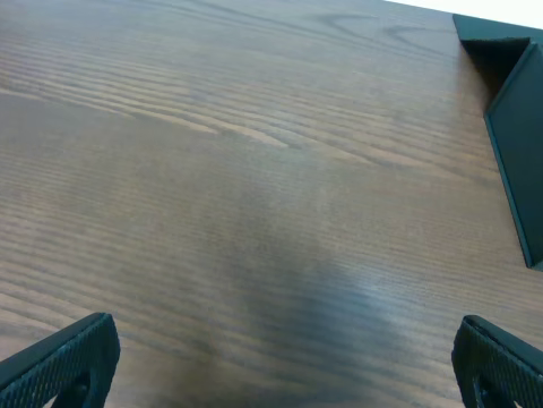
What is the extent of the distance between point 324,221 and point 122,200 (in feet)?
0.473

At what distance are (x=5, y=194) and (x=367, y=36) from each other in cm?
40.7

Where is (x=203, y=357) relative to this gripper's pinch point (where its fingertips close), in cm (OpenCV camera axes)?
(-4.0, 5.0, 10.7)

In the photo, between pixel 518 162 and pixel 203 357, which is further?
pixel 518 162

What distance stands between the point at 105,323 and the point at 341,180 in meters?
0.227

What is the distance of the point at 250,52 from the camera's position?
0.400 m

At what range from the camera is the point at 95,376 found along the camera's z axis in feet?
0.285

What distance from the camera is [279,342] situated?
0.687 feet

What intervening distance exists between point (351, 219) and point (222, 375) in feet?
0.451

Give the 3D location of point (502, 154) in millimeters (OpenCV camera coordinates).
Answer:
(205, -44, 316)

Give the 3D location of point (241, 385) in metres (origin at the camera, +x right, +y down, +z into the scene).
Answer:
(-0.016, 0.096, 0.194)

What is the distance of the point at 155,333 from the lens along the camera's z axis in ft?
0.683

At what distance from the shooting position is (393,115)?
1.152ft

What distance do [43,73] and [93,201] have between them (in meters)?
0.171

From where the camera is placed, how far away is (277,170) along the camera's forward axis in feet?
0.963

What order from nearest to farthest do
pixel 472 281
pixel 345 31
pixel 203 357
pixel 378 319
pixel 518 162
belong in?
pixel 203 357, pixel 378 319, pixel 472 281, pixel 518 162, pixel 345 31

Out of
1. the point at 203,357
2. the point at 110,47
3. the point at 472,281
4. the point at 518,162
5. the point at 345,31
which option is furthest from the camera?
the point at 345,31

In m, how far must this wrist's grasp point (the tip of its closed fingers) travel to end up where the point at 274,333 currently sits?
0.124

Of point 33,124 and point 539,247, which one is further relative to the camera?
point 33,124

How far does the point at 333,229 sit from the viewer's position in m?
0.262

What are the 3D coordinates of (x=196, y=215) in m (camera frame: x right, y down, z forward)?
(-0.053, 0.008, 0.260)

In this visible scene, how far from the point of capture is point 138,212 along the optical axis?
0.847 ft

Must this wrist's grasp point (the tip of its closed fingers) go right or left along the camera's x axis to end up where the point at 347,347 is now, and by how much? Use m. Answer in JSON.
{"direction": "right", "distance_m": 0.042}

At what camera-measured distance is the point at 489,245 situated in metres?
0.264

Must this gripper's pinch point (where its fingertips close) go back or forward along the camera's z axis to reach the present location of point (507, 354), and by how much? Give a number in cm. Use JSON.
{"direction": "back", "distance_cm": 2.3}

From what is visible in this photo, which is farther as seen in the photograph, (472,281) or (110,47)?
(110,47)

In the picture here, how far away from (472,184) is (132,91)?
12.24 inches
